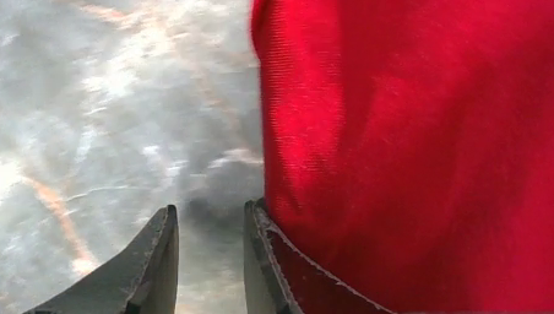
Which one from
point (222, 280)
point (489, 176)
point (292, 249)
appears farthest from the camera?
point (222, 280)

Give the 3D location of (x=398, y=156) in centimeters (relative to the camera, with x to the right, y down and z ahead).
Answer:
(3.1, 0.0, 14.2)

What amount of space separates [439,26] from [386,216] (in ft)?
0.165

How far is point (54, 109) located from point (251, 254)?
7.7cm

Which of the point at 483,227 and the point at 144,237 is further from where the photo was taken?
the point at 483,227

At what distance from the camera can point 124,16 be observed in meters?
0.147

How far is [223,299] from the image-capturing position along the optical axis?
6.33 inches

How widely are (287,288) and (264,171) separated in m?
0.063

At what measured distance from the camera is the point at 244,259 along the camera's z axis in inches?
6.04

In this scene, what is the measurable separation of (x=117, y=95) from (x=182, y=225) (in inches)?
1.70

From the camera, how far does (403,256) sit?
0.484 ft

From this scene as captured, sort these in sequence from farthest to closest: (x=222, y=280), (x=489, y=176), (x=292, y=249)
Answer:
1. (x=222, y=280)
2. (x=489, y=176)
3. (x=292, y=249)

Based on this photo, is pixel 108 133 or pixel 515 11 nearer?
pixel 515 11

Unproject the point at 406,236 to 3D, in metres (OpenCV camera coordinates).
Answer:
(0.034, 0.021, 0.146)

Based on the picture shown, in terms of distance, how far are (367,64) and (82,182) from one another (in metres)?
0.092

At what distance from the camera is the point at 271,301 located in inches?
3.52

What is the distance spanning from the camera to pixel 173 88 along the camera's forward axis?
0.489 ft

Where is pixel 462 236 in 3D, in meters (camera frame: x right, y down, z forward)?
(0.047, 0.020, 0.142)

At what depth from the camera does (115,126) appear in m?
0.154

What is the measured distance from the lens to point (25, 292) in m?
0.173

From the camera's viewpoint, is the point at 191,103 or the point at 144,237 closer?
the point at 144,237

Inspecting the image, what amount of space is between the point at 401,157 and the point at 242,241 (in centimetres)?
5.1

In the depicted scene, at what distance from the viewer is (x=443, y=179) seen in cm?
14.1
